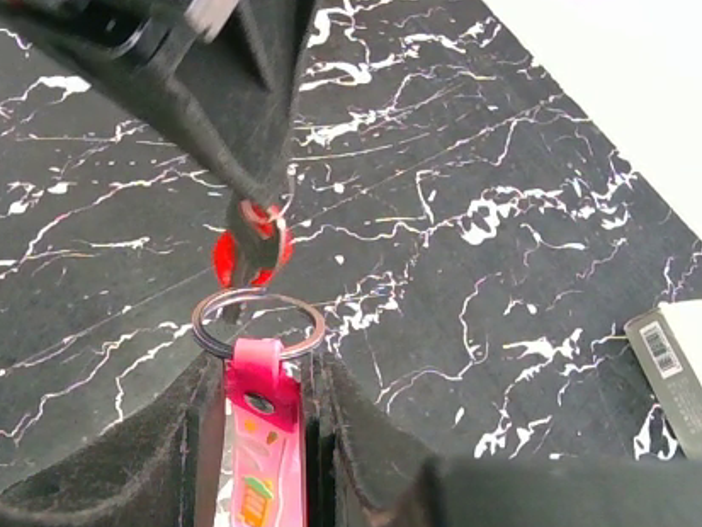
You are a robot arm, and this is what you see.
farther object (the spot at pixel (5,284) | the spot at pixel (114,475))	spot at pixel (5,284)
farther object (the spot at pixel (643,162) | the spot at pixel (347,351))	spot at pixel (643,162)
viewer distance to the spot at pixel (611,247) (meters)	0.472
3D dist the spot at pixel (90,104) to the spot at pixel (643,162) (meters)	0.416
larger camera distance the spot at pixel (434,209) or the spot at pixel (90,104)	spot at pixel (434,209)
